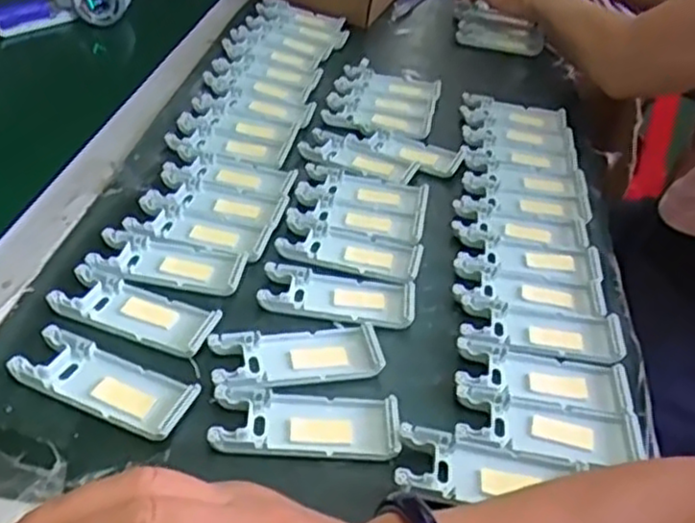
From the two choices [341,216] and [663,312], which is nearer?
[341,216]

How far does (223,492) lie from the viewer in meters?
0.243

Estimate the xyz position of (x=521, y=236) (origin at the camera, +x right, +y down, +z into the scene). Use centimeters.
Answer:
(13.8, -2.0, 57.0)

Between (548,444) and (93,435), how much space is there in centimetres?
25.5

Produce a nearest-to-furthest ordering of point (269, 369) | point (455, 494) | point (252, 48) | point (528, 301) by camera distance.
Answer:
point (455, 494) → point (269, 369) → point (528, 301) → point (252, 48)

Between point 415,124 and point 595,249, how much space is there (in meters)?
0.229

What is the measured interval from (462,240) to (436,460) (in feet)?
0.694

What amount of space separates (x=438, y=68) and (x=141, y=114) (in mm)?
328

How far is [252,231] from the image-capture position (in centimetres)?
54.3

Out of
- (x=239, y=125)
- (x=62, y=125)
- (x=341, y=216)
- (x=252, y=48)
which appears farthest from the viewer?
(x=62, y=125)

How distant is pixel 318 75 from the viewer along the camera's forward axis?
75.6 cm

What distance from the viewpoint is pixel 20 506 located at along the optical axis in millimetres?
349

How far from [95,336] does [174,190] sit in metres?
0.164

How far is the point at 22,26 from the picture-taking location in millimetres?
784

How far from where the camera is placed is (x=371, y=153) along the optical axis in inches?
25.49

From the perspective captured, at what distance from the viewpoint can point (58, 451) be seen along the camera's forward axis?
14.96 inches

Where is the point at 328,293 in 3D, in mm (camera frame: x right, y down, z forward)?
(-13, 22, 499)

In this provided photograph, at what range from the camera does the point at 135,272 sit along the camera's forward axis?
489 millimetres

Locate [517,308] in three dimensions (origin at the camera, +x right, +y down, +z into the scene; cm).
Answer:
(11.8, 3.2, 50.0)

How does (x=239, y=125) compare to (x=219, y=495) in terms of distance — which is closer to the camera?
(x=219, y=495)

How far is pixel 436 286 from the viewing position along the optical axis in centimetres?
51.9

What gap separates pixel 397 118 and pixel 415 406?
1.159 ft

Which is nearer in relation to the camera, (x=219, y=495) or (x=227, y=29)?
(x=219, y=495)
